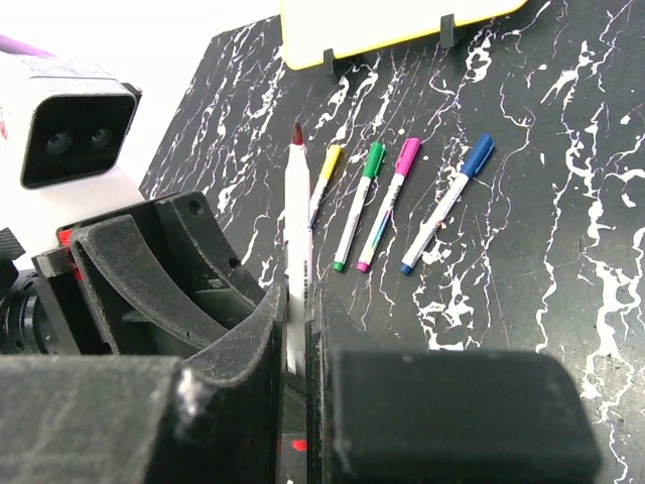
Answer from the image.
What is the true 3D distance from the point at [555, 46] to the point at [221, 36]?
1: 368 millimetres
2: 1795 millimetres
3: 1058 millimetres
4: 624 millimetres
4

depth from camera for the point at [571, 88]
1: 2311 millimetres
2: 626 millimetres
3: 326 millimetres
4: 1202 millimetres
3

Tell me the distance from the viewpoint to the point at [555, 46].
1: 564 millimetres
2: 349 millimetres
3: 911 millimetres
2

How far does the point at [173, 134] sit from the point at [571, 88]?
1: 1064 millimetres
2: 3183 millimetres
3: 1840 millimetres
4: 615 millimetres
4

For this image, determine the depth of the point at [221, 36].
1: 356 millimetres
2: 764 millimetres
2

